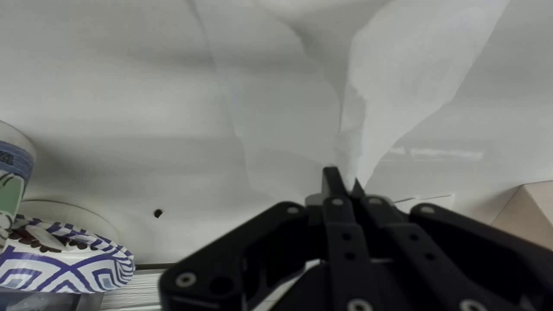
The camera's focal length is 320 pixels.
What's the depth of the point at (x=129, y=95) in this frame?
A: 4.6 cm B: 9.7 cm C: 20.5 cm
C
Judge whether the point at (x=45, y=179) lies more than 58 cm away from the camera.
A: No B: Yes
A
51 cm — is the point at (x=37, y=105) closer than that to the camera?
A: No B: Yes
B
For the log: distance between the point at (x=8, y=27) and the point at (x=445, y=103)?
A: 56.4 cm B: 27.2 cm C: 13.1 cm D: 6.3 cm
B
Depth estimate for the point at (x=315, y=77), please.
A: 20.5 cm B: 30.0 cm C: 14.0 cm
A
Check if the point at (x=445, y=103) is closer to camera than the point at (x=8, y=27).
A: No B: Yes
A
